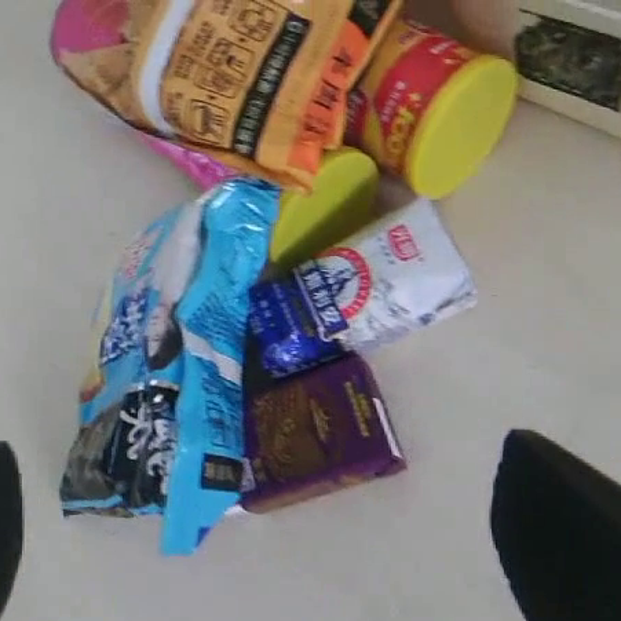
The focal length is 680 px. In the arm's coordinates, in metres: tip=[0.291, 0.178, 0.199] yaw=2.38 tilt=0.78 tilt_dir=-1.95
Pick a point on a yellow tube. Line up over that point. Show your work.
Yellow tube: at (423, 119)
Where the gripper would land: (405, 531)
Error right in the image ≈ 0.027 m
Error up in the image ≈ 0.169 m
Image right, in the arm's axes = (cos(yaw), sin(yaw)) = (cos(2.38), sin(2.38)) = (-0.724, 0.690)
Image up, in the arm's axes = (-sin(yaw), cos(yaw)) = (-0.690, -0.724)
Move = error right · image right + error up · image up = 0.027 · (-0.724, 0.690) + 0.169 · (-0.690, -0.724) = (-0.136, -0.104) m
New position = tip + move = (0.291, 0.178) + (-0.136, -0.104) = (0.155, 0.074) m
Distance to move = √((-0.136)² + (-0.104)²) = 0.171 m
Lined up before the move (within 0.02 m)? 0.171 ≥ 0.02, so no
